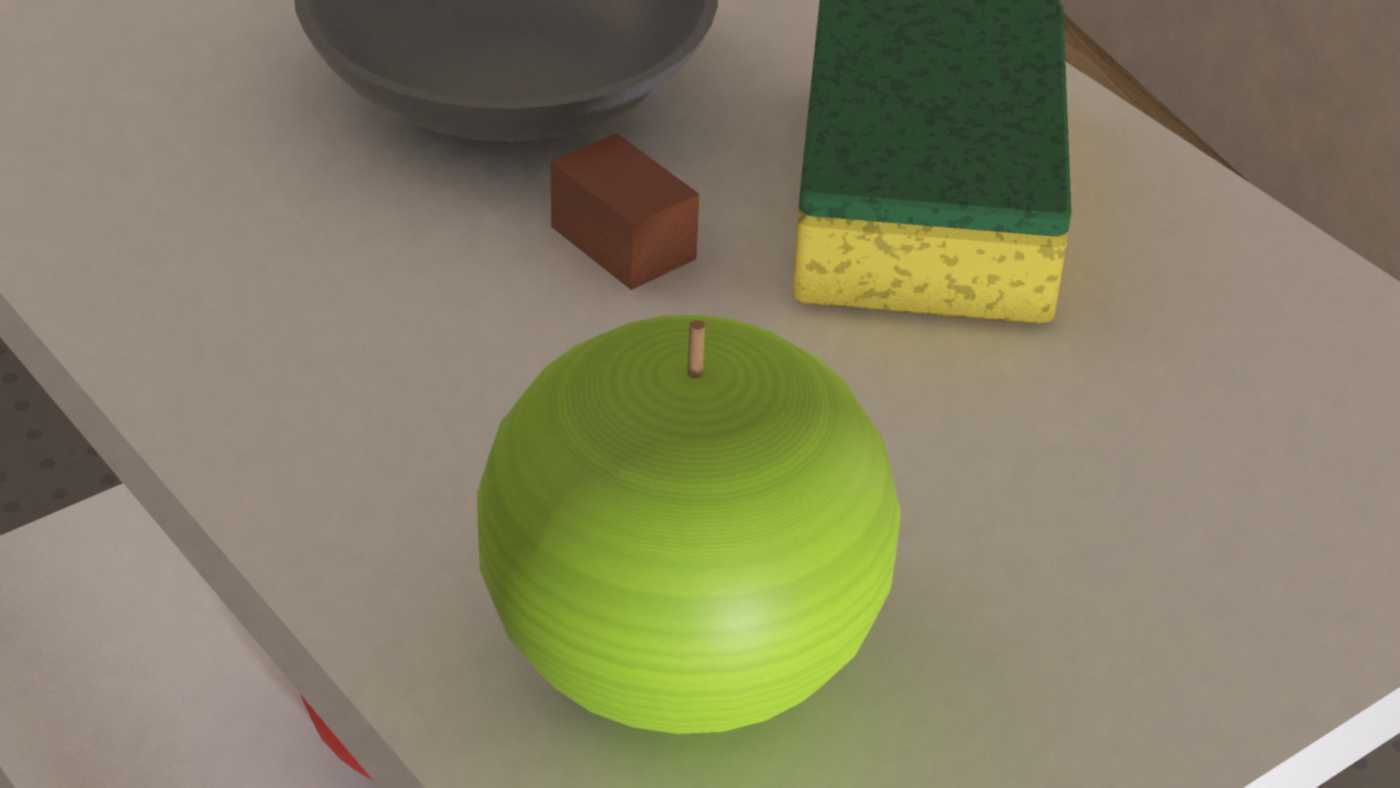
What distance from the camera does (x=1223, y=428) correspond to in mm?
502

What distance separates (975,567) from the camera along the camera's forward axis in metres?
0.469

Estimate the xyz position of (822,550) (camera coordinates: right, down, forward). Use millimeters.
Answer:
(20, 25, 398)

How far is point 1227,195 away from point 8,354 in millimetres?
1112

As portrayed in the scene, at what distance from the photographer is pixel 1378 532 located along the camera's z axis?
48.0 cm

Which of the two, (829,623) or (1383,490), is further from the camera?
(1383,490)

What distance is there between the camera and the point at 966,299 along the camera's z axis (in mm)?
521

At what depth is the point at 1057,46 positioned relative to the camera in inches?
21.79

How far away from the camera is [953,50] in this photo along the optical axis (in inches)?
21.68

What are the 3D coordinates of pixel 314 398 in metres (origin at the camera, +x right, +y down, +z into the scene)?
(-0.077, 0.001, 0.499)

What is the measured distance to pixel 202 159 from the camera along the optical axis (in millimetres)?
559

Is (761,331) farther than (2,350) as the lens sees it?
No

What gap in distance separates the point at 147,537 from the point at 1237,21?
2.339 metres

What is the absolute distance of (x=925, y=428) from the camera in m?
0.499

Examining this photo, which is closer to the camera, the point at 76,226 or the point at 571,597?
the point at 571,597

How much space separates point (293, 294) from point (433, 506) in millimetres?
73

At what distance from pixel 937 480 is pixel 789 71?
14.6 centimetres
